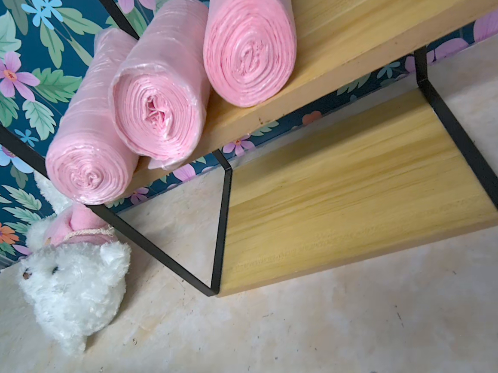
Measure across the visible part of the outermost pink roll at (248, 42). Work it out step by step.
Physical size ≈ 4.3 cm
Edge pixels: (204, 43), (296, 42)
Apparent size = √((296 − 204)² + (43 − 42)²) = 92 px
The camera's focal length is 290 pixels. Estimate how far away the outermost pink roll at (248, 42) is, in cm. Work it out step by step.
Depth = focal length × physical size / apparent size = 290 × 4.3 / 92 = 13.6 cm
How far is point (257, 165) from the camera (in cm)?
43.2
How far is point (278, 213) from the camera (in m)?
0.348
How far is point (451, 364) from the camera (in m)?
0.201
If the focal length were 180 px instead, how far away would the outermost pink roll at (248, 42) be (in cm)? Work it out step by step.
Depth = focal length × physical size / apparent size = 180 × 4.3 / 92 = 8.4 cm
